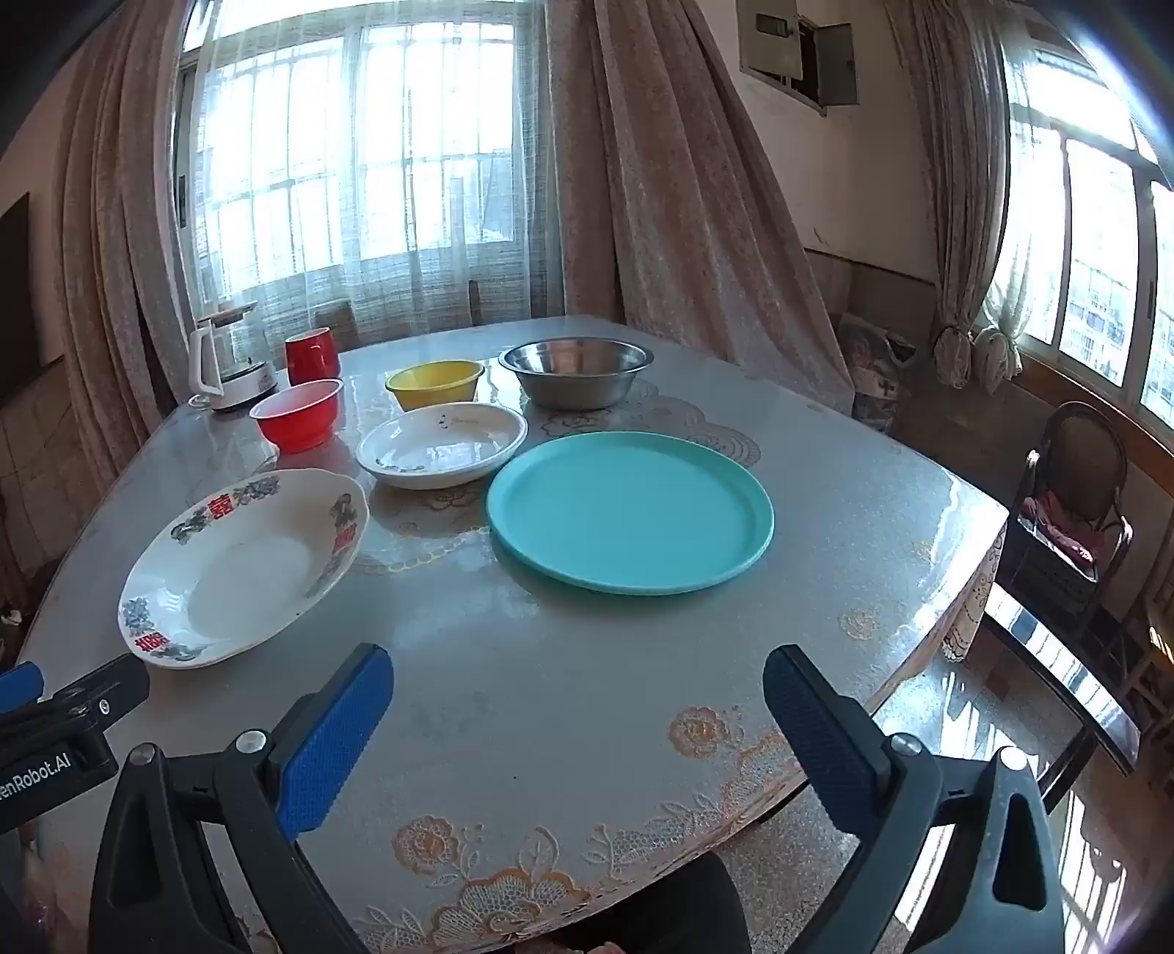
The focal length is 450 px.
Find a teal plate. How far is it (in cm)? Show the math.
Location: (613, 511)
Edges: (486, 507), (774, 519)
Size in the image = √((774 − 486)² + (519 − 507)²) = 288 px
True size ≈ 20.1 cm
Depth = focal length × true size / size in the image = 450 × 20.1 / 288 = 31.4 cm
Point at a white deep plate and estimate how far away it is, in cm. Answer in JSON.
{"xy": [258, 551], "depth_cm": 26.8}
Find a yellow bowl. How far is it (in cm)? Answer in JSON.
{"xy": [450, 385], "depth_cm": 44.8}
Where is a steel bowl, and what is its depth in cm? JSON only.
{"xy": [556, 389], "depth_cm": 45.7}
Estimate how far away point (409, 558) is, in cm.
28.1
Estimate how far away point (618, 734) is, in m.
0.181
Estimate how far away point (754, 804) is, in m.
0.150
